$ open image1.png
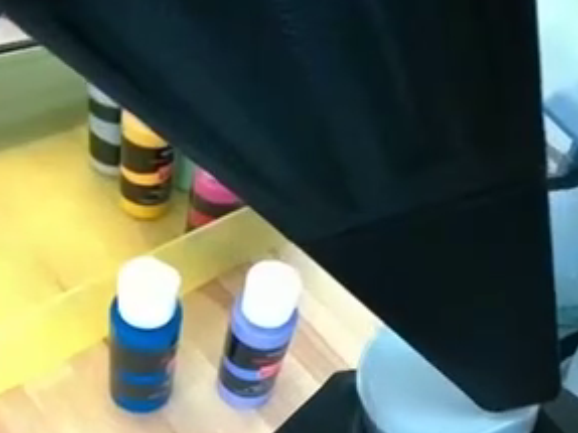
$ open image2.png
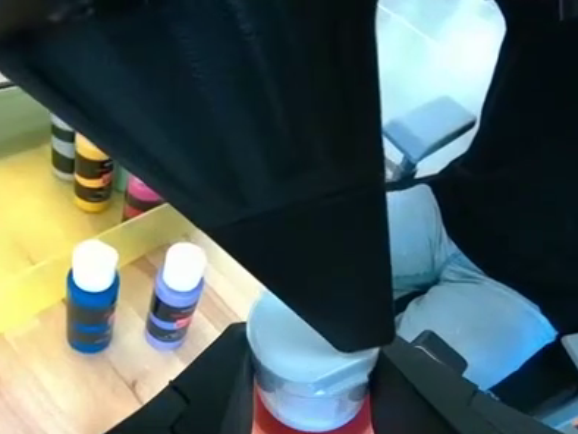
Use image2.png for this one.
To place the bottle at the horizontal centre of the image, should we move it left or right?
right
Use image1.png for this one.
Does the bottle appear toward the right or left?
left
